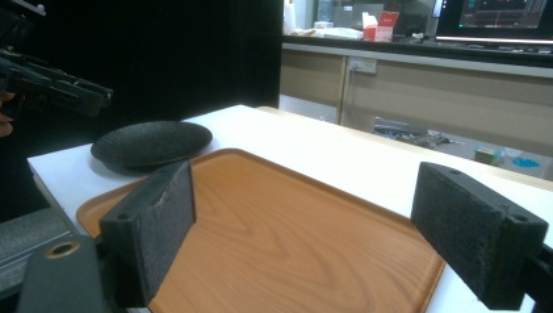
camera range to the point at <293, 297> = 251 millimetres
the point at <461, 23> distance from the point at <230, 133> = 1056 millimetres
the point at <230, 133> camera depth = 598 millimetres
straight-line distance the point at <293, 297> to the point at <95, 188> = 324 millimetres
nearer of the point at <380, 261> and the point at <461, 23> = the point at <380, 261>
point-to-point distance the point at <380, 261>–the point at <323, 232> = 68 millimetres
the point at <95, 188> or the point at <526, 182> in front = the point at <95, 188>
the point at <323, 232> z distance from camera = 330 millimetres
